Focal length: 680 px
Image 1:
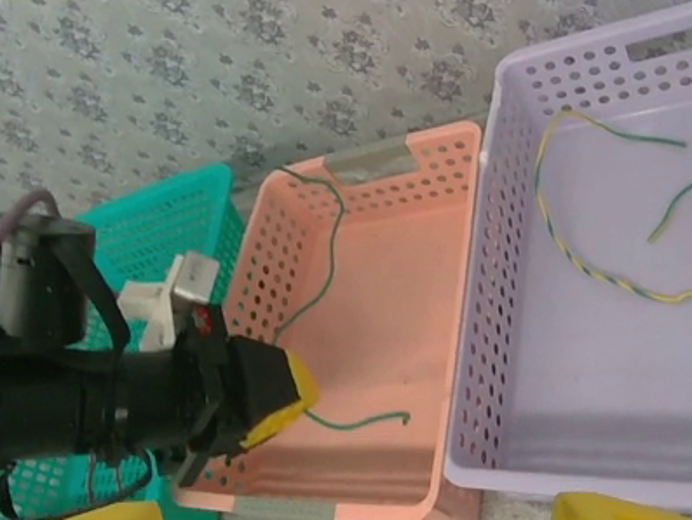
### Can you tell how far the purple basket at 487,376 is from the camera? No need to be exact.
approx. 44 centimetres

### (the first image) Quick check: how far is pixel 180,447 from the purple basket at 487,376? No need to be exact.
approx. 19 centimetres

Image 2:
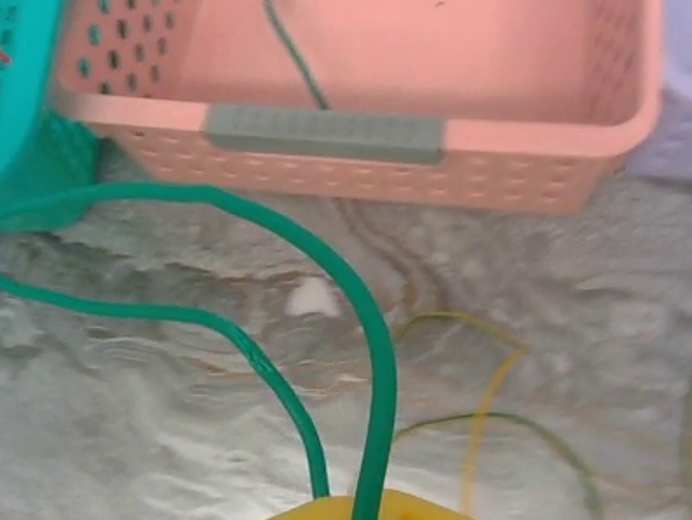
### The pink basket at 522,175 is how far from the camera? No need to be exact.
approx. 25 centimetres

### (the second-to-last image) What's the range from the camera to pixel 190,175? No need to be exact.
approx. 64 centimetres

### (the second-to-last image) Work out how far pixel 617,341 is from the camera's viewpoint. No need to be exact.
approx. 45 centimetres

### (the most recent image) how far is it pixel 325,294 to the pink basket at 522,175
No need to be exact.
approx. 9 centimetres

